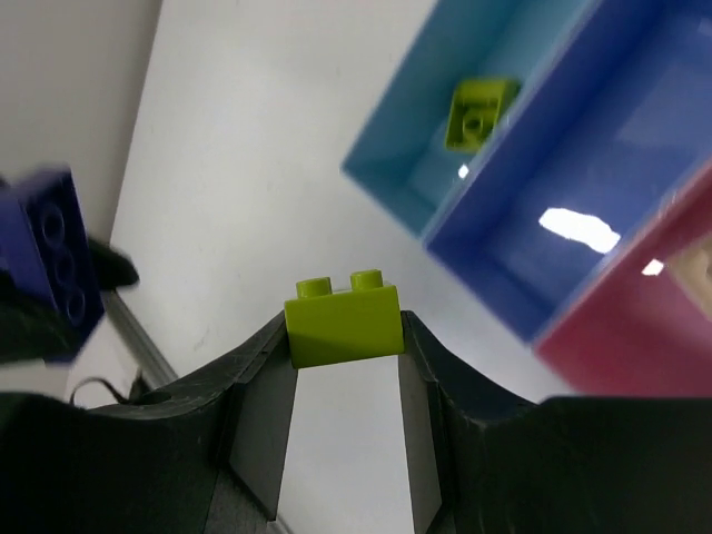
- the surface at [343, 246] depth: 362 mm.
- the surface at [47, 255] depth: 141 mm.
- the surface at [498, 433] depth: 44 mm.
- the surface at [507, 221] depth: 271 mm.
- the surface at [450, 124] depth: 267 mm.
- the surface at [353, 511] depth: 360 mm.
